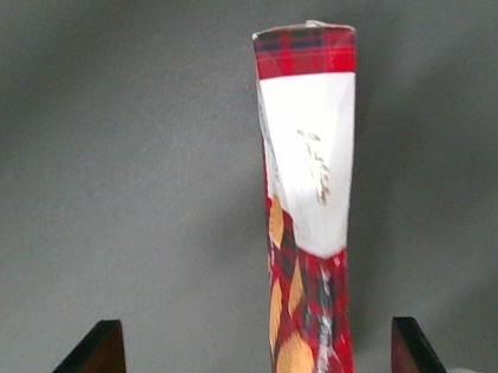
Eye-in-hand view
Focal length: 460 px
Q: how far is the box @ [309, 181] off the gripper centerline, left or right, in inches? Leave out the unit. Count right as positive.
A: +0.8
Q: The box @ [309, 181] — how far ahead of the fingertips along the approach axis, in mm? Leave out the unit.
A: 30
